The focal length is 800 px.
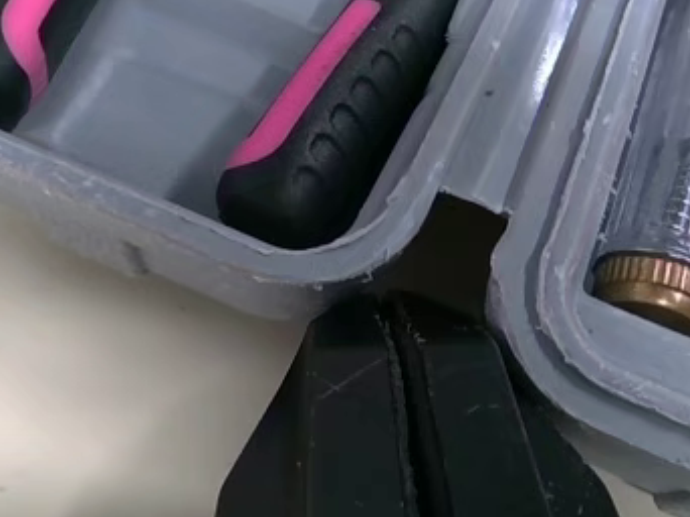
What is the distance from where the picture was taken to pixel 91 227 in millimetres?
82

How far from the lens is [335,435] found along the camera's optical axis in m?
0.064

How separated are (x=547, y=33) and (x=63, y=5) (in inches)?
2.23

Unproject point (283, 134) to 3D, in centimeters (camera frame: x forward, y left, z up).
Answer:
(8.8, 0.7, 1.4)

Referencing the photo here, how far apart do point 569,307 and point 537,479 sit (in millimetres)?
19

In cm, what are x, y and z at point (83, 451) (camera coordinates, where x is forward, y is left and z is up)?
(9.8, 3.2, -2.4)

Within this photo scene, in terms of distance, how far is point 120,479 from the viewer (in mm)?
97

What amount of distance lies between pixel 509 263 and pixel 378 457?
25 millimetres

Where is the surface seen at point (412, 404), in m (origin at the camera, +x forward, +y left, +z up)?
(0.069, -0.006, -0.013)

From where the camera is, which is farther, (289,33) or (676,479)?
(289,33)

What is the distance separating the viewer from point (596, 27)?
0.305 feet

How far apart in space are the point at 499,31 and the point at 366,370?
0.144 ft

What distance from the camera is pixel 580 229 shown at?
0.261ft

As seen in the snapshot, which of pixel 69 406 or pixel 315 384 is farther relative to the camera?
pixel 69 406

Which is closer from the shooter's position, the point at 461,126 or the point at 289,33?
the point at 461,126

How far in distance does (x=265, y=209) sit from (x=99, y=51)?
39 millimetres

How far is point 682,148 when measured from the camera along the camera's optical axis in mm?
95

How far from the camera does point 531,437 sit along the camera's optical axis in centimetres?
6.7

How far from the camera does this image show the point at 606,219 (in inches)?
3.56

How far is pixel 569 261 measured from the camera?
0.254 ft
